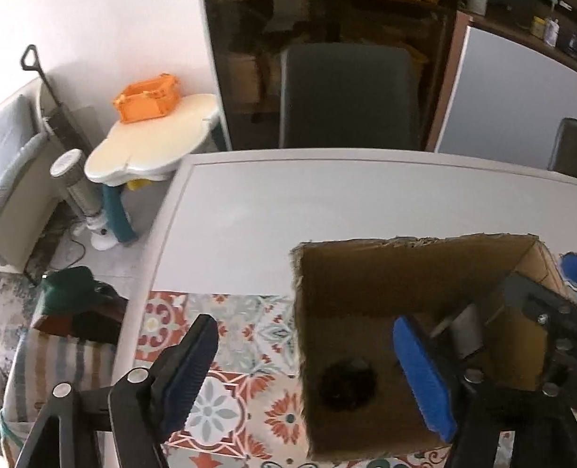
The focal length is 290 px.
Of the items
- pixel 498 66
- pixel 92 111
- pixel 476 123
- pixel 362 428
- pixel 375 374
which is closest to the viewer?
pixel 362 428

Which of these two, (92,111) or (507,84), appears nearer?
(507,84)

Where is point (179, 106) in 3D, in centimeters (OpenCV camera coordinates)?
(-52.6, -61.3, 122.3)

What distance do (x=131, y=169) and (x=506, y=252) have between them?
1127 millimetres

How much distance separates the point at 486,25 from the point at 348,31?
1.611 ft

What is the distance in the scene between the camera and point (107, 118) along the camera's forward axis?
1.385 meters

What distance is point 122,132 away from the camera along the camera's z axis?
114.1 cm

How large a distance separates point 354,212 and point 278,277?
0.153 m

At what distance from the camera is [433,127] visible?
0.995m

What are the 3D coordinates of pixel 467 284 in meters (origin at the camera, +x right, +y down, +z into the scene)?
(0.183, 0.051, 0.252)

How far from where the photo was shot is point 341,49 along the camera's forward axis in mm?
644

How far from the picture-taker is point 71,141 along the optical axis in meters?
1.218

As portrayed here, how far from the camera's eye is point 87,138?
1481 millimetres

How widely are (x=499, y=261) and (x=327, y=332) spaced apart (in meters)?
0.196

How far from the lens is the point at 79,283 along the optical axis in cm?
33.0

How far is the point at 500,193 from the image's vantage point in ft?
1.432

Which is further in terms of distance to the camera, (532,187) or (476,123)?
(476,123)
